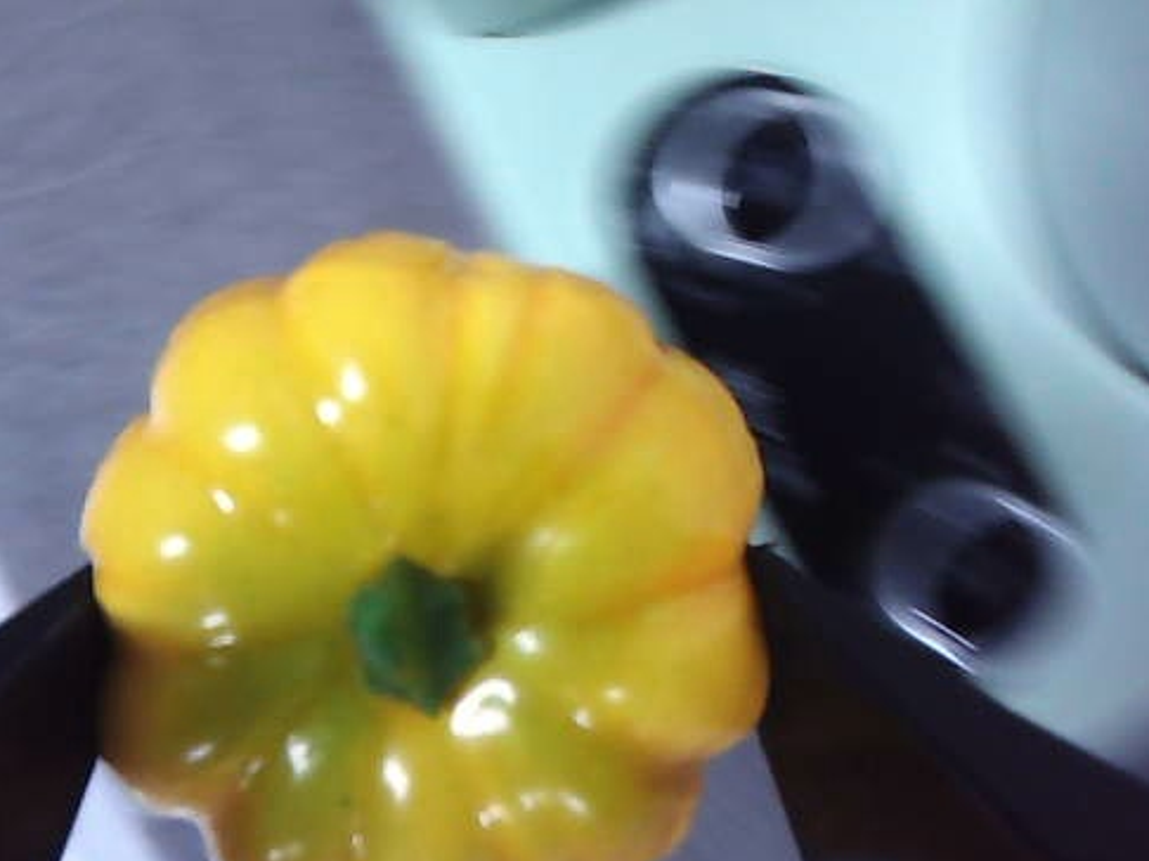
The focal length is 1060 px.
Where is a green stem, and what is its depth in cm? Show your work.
Location: (412, 635)
Edges: (345, 610), (484, 657)
Apparent size = √((484 - 345)² + (657 - 610)²) = 147 px
Physical size ≈ 1.3 cm
Depth = focal length · physical size / apparent size = 1060 · 1.3 / 147 = 9.4 cm
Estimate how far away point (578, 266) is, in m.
0.213
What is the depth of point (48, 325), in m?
0.274
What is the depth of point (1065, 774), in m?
0.076
